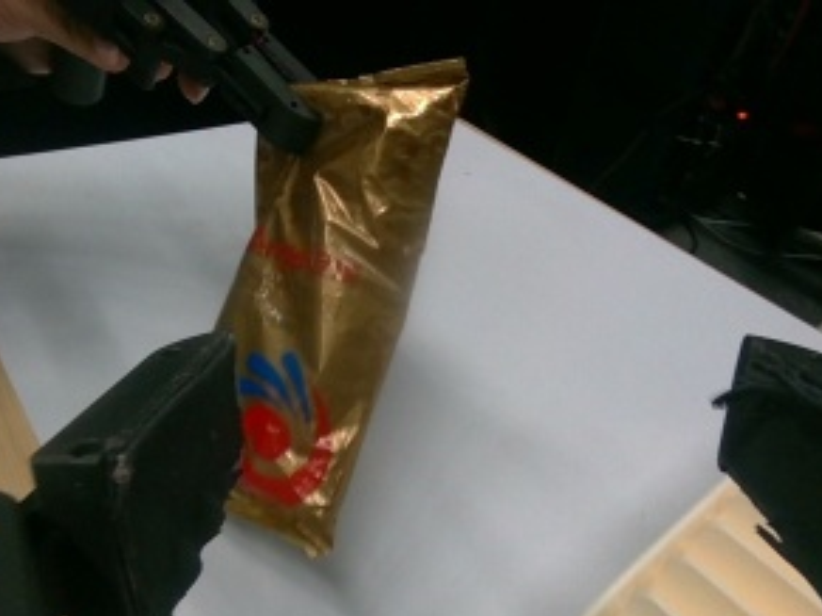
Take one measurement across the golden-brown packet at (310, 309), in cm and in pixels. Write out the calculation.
True size ≈ 18.5 cm
Edges: (254, 519), (373, 74)
Apparent size = √((373 − 254)² + (519 − 74)²) = 461 px
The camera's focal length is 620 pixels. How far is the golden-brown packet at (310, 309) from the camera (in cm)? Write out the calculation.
Depth = focal length × true size ÷ apparent size = 620 × 18.5 ÷ 461 = 24.9 cm
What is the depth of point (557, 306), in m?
0.452
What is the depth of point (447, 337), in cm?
40.8
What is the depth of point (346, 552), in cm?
28.2
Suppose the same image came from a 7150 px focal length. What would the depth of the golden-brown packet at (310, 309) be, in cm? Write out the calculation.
Depth = focal length × true size ÷ apparent size = 7150 × 18.5 ÷ 461 = 286.9 cm
